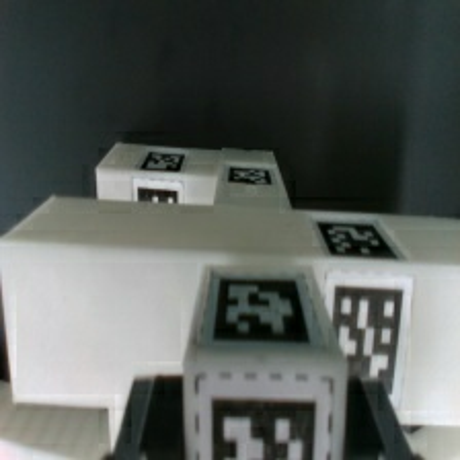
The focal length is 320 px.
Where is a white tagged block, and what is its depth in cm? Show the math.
Pixel: (265, 370)
Edge pixels: (185, 364), (346, 364)
Apparent size = 346 − 185 = 161 px
Physical size ≈ 3.0 cm
Distance = focal length × physical size ÷ apparent size = 320 × 3.0 ÷ 161 = 6.0 cm
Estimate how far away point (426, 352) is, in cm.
9.9
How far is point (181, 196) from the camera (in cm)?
15.8
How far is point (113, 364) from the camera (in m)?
0.098
